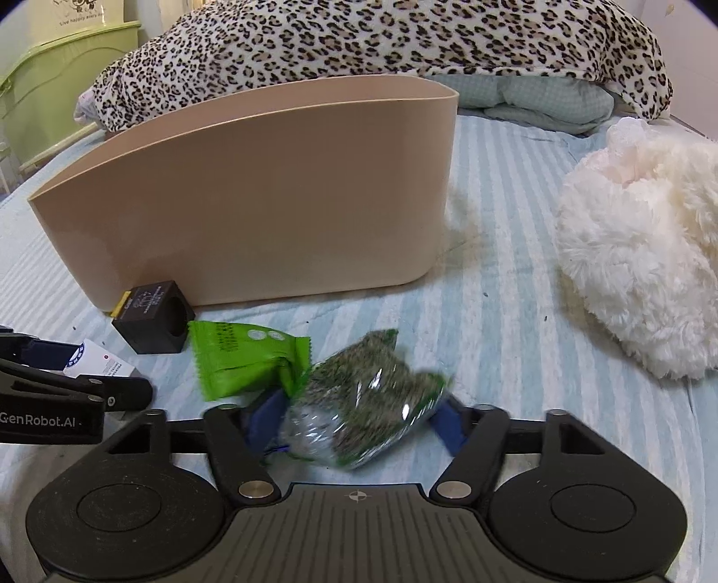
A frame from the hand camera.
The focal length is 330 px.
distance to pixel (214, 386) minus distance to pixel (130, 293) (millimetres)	-55
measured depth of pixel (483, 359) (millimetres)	167
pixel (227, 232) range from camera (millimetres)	162
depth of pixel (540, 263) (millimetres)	215
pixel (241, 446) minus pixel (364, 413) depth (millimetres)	-41
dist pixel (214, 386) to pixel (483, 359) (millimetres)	131
